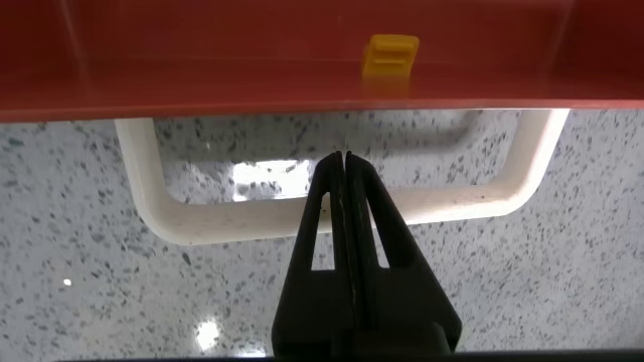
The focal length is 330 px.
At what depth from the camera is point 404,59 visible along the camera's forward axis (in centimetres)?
11.6

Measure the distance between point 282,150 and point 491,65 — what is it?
0.101 metres

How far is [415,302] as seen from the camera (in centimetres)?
7.1

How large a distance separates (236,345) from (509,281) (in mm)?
185

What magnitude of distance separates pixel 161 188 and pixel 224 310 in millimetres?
82

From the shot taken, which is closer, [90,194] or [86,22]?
[86,22]

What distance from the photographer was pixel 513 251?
0.210 metres

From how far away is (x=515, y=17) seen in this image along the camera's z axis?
0.137m

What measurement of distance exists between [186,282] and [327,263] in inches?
2.86

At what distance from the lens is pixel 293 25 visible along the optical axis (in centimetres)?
12.1

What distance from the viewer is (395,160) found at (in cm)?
15.9

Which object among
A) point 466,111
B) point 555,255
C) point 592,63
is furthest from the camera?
point 555,255

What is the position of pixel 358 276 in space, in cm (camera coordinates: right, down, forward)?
(1.1, 2.4, 8.0)

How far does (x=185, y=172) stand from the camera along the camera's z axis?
0.450ft

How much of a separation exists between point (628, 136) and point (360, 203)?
19.5cm

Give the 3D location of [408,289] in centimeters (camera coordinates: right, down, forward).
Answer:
(2.1, 2.5, 7.4)

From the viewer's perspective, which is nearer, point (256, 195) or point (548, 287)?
point (256, 195)

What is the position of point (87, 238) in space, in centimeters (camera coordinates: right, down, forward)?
(-9.9, 2.6, 14.0)

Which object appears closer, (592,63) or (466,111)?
(592,63)

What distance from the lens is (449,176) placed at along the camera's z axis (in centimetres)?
17.1

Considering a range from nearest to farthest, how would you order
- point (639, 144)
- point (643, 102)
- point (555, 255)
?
point (643, 102) < point (639, 144) < point (555, 255)

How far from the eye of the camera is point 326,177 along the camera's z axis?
0.113 metres

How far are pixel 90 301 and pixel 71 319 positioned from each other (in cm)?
1.4
